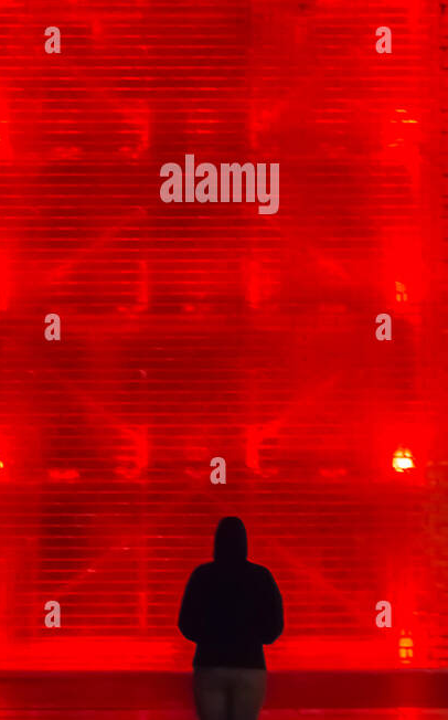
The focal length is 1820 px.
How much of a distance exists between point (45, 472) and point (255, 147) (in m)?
5.06

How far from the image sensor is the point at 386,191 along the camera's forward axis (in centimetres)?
2410

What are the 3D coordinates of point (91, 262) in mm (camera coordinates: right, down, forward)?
(-1747, -1282, 23854)

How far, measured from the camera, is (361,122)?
79.0 ft

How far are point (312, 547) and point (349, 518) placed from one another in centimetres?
60

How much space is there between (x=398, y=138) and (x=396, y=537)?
524 cm

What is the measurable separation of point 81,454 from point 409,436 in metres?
4.30

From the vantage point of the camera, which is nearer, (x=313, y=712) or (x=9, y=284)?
(x=313, y=712)

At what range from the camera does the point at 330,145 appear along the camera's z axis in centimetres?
2405

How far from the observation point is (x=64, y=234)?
23.9 metres

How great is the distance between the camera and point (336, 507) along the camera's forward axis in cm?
2367

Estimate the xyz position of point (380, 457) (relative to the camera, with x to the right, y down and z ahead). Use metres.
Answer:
(2.03, 1.27, 23.82)

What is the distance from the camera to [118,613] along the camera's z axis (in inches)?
922

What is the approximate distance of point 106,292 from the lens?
23.8m

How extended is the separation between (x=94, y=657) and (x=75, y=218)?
18.6ft

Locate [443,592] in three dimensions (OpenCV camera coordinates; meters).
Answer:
(2.82, 2.98, 23.64)

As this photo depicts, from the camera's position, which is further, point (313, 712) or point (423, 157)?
point (423, 157)

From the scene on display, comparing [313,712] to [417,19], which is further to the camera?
[417,19]

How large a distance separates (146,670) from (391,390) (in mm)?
4771

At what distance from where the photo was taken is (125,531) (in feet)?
77.4

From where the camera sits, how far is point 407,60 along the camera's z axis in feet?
79.0
